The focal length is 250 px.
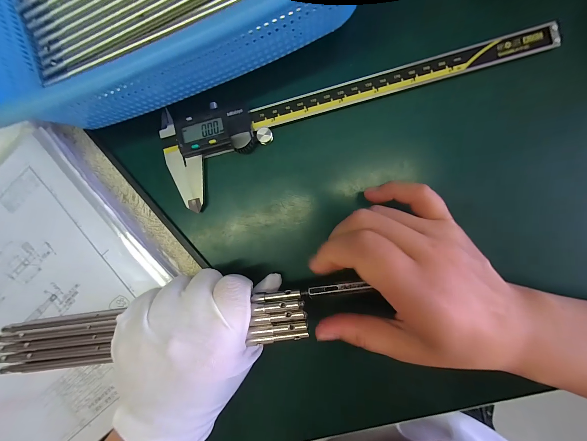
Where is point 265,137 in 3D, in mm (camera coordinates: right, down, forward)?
(-22, -62, 188)

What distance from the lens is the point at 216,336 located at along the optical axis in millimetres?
138

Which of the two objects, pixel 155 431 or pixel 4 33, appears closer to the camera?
pixel 155 431

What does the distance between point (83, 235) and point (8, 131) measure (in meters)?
0.10

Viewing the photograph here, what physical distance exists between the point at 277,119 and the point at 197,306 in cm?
14.1

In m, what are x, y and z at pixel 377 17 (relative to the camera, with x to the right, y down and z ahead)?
(0.066, -0.162, 0.198)

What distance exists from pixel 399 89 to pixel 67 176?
0.26 metres

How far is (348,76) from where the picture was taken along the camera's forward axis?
183mm

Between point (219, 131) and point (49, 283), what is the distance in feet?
0.59

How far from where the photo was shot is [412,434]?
237mm

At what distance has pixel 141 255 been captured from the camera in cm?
19.1

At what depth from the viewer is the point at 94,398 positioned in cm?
19.7

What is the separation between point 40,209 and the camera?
196mm

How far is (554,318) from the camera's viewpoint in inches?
5.37

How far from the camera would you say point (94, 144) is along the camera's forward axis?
211mm

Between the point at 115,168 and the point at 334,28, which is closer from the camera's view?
the point at 334,28

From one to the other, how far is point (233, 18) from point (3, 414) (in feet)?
1.20

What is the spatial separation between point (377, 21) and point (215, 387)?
0.934ft

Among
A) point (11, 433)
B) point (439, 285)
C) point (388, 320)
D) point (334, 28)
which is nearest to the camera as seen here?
point (439, 285)

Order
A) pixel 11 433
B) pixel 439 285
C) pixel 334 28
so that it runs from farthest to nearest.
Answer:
pixel 11 433 → pixel 334 28 → pixel 439 285

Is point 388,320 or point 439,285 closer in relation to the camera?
point 439,285

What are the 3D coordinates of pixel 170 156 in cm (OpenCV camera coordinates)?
(-9.8, -5.1, 19.8)

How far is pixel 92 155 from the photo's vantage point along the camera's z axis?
0.684 feet
